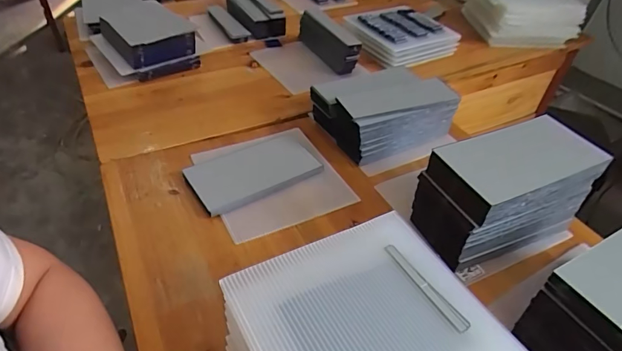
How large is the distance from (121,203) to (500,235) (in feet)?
1.33

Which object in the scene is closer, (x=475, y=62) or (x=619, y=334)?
(x=619, y=334)

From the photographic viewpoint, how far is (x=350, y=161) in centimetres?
54.9

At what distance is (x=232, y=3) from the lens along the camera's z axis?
0.86m

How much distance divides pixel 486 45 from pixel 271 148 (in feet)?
1.74

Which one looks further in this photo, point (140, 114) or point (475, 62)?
point (475, 62)

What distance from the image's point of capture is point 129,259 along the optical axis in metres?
0.41

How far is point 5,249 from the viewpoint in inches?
11.86

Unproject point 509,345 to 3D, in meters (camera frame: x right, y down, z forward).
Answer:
(0.129, 0.111, 0.279)

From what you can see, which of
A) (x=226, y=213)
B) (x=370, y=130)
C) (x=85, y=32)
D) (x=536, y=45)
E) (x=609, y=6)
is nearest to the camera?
(x=226, y=213)

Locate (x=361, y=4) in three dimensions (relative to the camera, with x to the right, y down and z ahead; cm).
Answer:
(11.6, -40.0, 97.9)

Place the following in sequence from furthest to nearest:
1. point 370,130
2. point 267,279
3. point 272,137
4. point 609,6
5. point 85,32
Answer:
point 609,6 > point 85,32 > point 272,137 > point 370,130 > point 267,279

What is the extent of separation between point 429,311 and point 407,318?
17 mm

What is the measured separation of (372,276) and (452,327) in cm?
6.2

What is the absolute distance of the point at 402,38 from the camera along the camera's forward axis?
0.73 metres

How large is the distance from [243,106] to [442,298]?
0.42 m

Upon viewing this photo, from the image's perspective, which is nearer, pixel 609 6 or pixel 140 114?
pixel 140 114

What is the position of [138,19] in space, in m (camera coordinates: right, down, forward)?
(-0.359, -0.323, 0.842)

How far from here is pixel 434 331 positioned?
0.923 ft

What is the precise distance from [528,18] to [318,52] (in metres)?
0.40

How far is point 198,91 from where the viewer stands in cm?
65.9

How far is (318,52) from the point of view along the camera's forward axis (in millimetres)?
749

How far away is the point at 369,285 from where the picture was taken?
0.30 m
